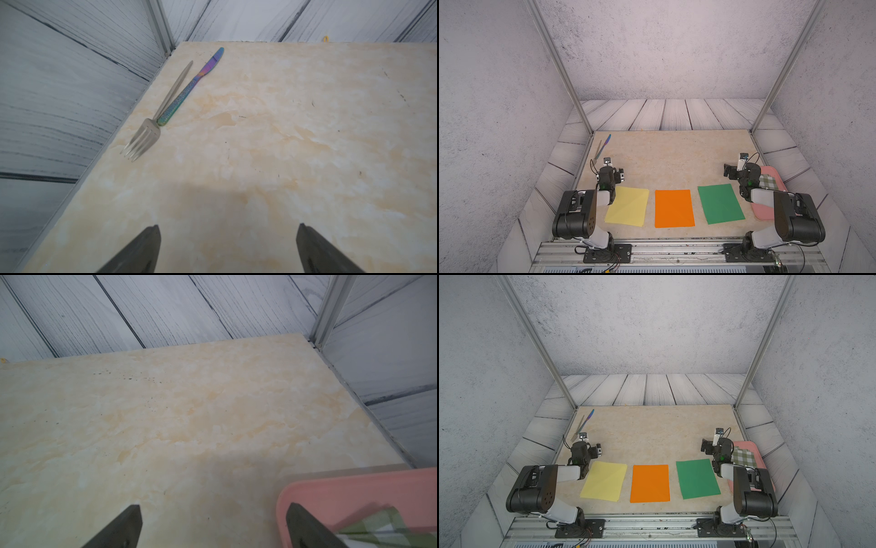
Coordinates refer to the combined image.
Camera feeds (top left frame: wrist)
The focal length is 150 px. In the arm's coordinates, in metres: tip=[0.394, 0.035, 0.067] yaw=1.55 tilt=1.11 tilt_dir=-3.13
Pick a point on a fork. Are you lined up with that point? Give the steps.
Fork: at (141, 139)
Going straight down, the gripper lands at: (225, 239)
Offset right in the image ≈ -0.106 m
Offset up in the image ≈ 0.104 m
Image right, in the arm's axes = (cos(yaw), sin(yaw)) = (cos(1.55), sin(1.55)) = (0.021, 1.000)
Image up, in the arm's axes = (-sin(yaw), cos(yaw)) = (-1.000, 0.021)
Move = offset right · image right + offset up · image up = -0.106 · (0.021, 1.000) + 0.104 · (-1.000, 0.021) = (-0.106, -0.104) m
Target = tip + move = (0.394, 0.035) + (-0.106, -0.104) = (0.288, -0.069) m
Distance to move = √((-0.106)² + (-0.104)²) = 0.148 m
Lined up (within 0.02 m)? 0.148 ≥ 0.02, so no
